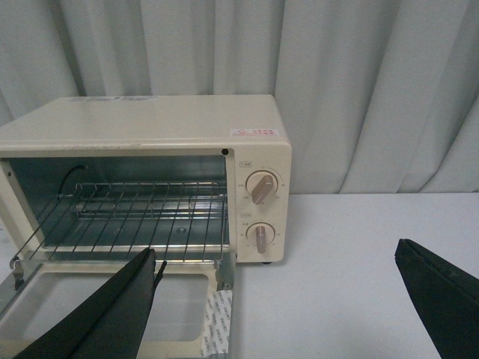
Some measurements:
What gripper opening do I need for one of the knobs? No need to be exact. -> 3 cm
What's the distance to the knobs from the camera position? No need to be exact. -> 33 cm
